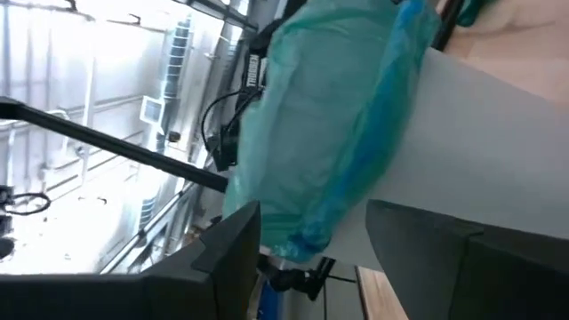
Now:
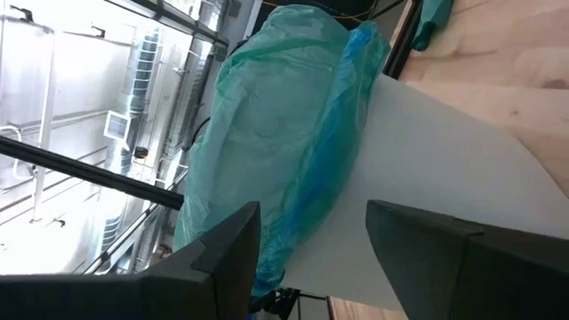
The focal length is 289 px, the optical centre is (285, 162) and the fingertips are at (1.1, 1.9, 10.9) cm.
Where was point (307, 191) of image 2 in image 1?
[362, 152]
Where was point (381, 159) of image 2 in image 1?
[434, 127]
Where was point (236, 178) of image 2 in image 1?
[292, 142]
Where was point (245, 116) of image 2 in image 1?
[301, 82]
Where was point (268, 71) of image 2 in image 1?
[320, 40]
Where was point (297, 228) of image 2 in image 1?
[349, 190]
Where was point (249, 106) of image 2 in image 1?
[304, 72]
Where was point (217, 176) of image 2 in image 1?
[272, 139]
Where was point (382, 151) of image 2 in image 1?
[435, 120]
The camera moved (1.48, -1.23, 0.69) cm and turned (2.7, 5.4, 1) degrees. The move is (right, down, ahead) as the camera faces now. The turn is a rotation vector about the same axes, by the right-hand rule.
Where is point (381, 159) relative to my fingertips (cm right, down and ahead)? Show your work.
Match in image 1: (434, 127)
Lens distortion: small
With the camera's turn undone = (434, 127) rotated by (-2.7, -5.4, -1) degrees = (400, 140)
Shift in x = 400 - 381 = 19 px
Pixels from centre = 400 - 285 = 115 px
Depth = (focal length × move right - pixels from centre × move ahead) / shift = (289 × 1.48 - 115 × 0.69) / 19 = (427.72 - 79.35) / 19 = 348.37 / 19 = 18.3 cm
Right of the camera = (x - centre x) × depth / focal length = (381 - 285) × 18.3 / 289 = 6.1 cm
Down from the camera = (y - centre y) × depth / focal length = (159 - 162) × 18.3 / 289 = -0.2 cm
From the fingertips = (right, down, depth) - fingertips = (6.1, -0.2, 18.3) - (1.1, 1.9, 10.9) = (5.0, -2.1, 7.4) cm
Between the fingers? no
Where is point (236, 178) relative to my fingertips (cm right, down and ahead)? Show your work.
Match in image 1: (292, 142)
Lens distortion: small
With the camera's turn undone = (292, 142) rotated by (-2.7, -5.4, -1) degrees = (265, 156)
Shift in x = 265 - 236 = 29 px
Pixels from centre = 265 - 285 = -20 px
Depth = (focal length × move right - pixels from centre × move ahead) / shift = (289 × 1.48 - (-20) × 0.69) / 29 = (427.72 - (-13.8)) / 29 = 441.52 / 29 = 15.2 cm
Right of the camera = (x - centre x) × depth / focal length = (236 - 285) × 15.2 / 289 = -2.6 cm
Down from the camera = (y - centre y) × depth / focal length = (178 - 162) × 15.2 / 289 = 0.8 cm
From the fingertips = (right, down, depth) - fingertips = (-2.6, 0.8, 15.2) - (1.1, 1.9, 10.9) = (-3.7, -1.1, 4.3) cm
Between the fingers? no
